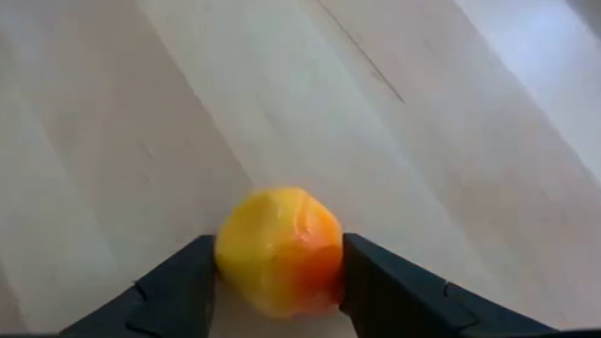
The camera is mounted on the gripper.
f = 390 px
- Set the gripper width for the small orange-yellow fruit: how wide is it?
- 29 millimetres
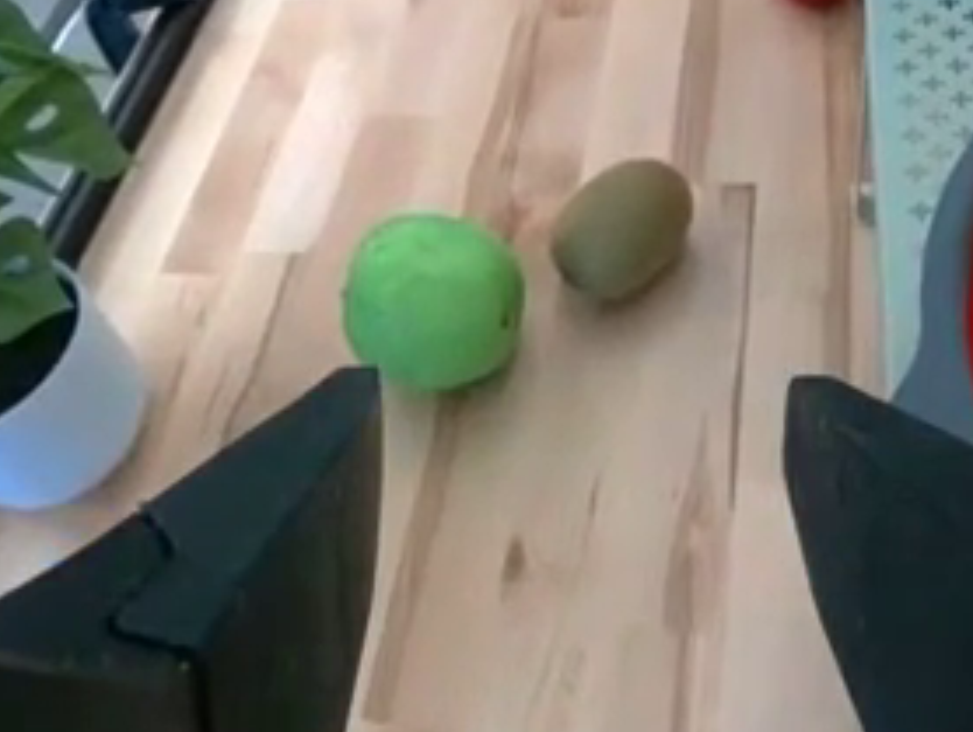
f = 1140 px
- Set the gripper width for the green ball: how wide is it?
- 76 millimetres
